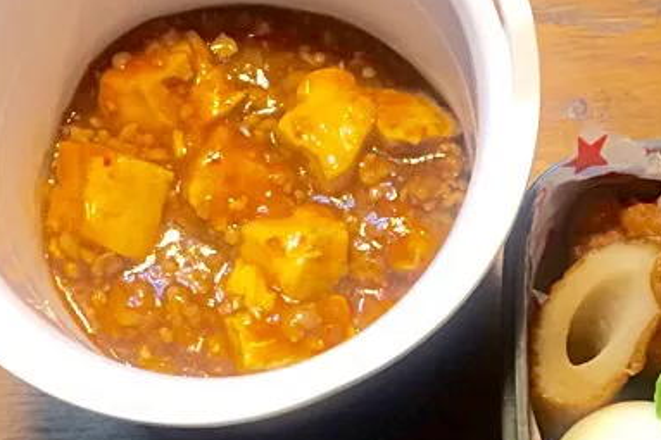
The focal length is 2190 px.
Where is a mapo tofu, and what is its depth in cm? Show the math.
Position in the image: (245, 190)
Edge pixels: (49, 256), (453, 121)
Apparent size = √((453 - 49)² + (256 - 121)²) = 426 px
Real size ≈ 8.4 cm
Depth = focal length × real size / apparent size = 2190 × 8.4 / 426 = 43.2 cm
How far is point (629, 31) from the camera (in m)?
0.478
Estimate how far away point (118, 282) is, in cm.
43.1
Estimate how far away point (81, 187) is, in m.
0.432
